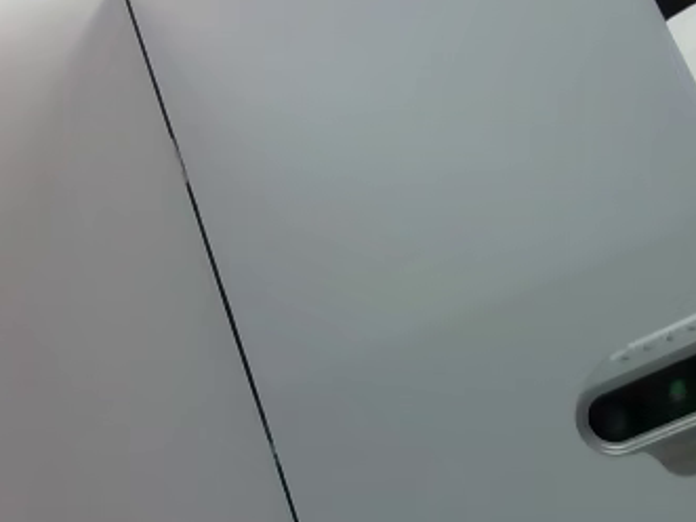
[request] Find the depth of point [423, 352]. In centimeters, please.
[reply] The depth is 111.8 cm.
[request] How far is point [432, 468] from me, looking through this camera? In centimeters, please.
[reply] I'd say 108.9 cm.
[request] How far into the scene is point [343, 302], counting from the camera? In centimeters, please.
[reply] 116.7 cm from the camera.
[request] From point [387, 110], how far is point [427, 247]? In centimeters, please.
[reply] My estimate is 14.0 cm.
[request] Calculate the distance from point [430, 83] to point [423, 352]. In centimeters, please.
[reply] Around 24.8 cm, point to point.
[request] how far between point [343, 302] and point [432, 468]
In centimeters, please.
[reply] Roughly 17.8 cm in a straight line.
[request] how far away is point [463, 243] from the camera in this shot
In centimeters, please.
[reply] Around 112.3 cm.
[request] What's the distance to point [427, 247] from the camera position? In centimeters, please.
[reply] 113.8 cm from the camera.
